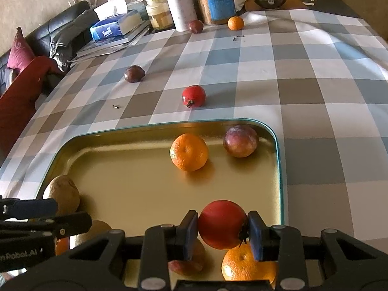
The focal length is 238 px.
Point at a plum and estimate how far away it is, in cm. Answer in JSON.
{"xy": [241, 141], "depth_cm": 24.8}
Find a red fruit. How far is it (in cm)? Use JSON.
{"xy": [223, 229], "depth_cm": 12.7}
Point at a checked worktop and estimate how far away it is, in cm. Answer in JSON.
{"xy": [330, 108], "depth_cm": 29.4}
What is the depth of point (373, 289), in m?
0.05
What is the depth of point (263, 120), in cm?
30.1
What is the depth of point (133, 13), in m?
0.61
